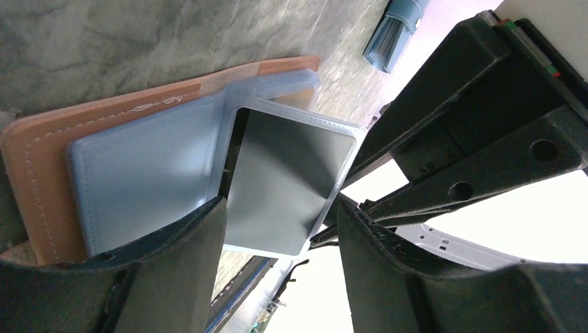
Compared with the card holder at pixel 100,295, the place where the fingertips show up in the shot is higher.
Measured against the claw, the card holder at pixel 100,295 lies left.
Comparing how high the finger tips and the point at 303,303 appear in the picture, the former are higher.
